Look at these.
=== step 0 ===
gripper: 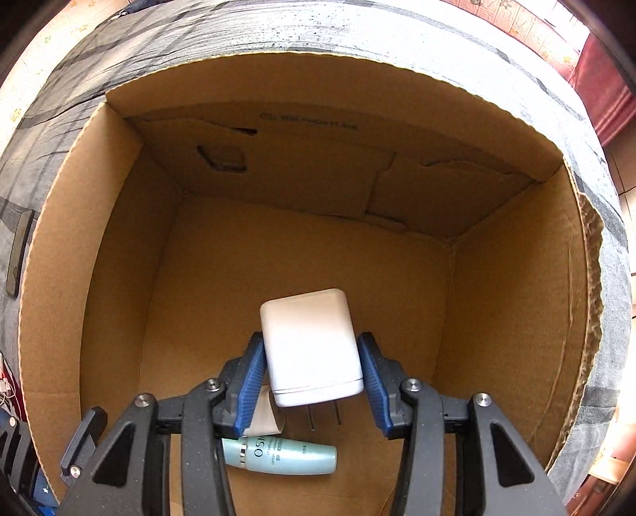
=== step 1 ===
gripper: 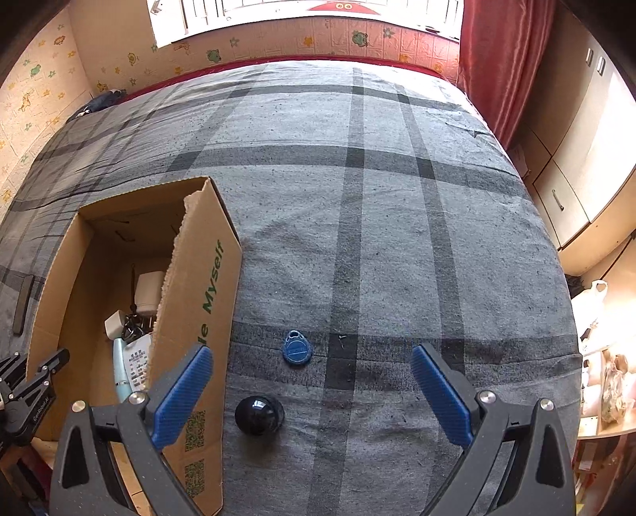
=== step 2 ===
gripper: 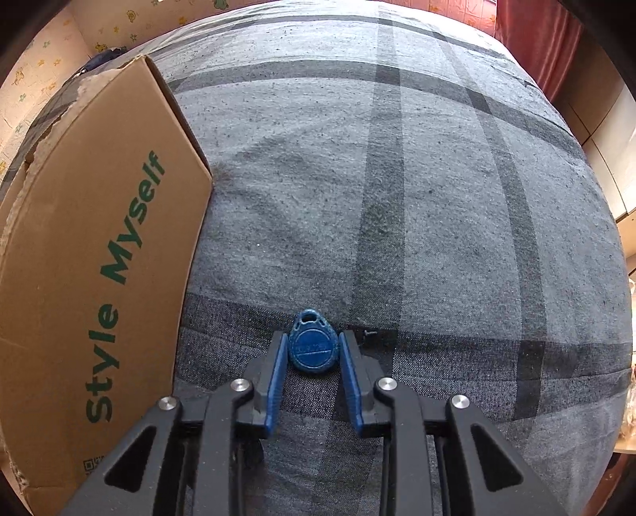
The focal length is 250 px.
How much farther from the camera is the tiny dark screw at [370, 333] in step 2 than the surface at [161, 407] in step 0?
6.0 cm.
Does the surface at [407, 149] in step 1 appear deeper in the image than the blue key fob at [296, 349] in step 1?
Yes.
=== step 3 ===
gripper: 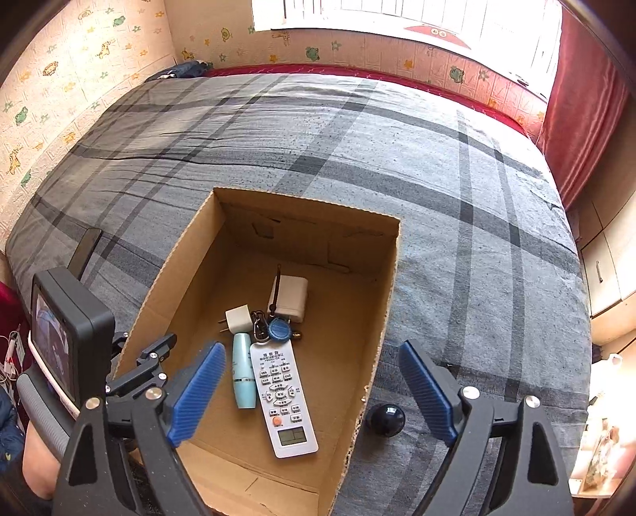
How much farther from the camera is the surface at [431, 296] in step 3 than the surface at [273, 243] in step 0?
14.4 cm.
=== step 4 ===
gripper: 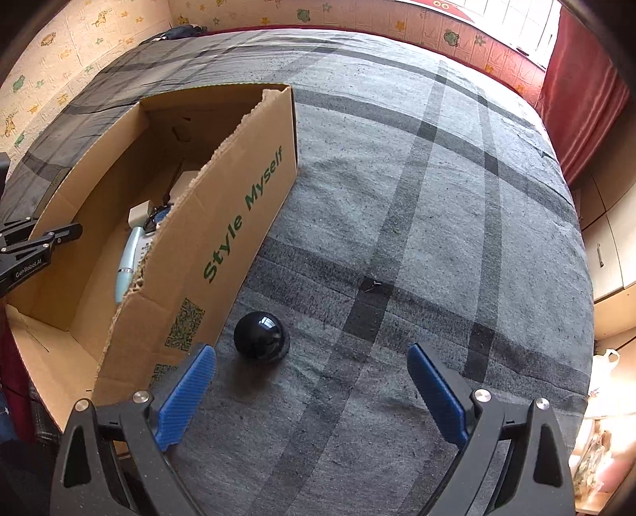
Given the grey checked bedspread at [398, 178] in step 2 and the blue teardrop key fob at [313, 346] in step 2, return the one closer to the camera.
The blue teardrop key fob.
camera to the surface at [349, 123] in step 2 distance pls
17.3 cm.
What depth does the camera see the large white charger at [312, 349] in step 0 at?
10.1 cm.
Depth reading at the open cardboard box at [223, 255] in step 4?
16.1 cm.
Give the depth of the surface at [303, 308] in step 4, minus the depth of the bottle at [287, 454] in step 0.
9.1 cm.
